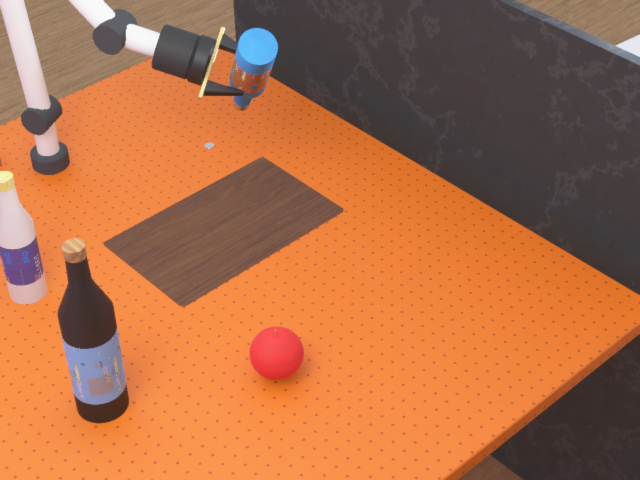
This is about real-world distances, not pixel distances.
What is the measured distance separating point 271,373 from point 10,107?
88.14 inches

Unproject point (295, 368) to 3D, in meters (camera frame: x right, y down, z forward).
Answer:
(-0.036, 0.187, 1.757)

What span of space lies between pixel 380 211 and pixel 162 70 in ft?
1.497

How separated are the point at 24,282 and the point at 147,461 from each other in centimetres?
39.6

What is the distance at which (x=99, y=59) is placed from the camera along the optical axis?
3.925 m

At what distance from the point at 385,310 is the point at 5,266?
0.598 metres

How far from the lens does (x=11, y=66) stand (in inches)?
153.49

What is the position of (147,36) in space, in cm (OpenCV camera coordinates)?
(-27.1, -32.0, 189.1)

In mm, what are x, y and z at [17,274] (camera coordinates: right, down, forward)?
(-472, 54, 1879)

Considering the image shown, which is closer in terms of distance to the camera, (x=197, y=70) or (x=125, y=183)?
(x=197, y=70)

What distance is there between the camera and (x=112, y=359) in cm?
166.3

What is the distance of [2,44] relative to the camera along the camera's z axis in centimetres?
400.6

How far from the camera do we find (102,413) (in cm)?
171.2

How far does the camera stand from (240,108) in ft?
6.630

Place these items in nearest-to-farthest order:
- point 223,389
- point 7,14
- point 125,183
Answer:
point 223,389 → point 7,14 → point 125,183

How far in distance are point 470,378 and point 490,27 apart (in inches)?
24.66

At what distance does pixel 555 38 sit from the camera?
1.944 meters

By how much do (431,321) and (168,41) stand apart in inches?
23.57

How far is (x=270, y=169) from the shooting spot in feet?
7.176

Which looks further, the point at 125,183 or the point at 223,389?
the point at 125,183

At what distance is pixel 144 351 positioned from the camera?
1.835 meters

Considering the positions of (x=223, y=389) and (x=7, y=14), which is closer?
(x=223, y=389)

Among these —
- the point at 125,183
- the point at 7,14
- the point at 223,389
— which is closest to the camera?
the point at 223,389
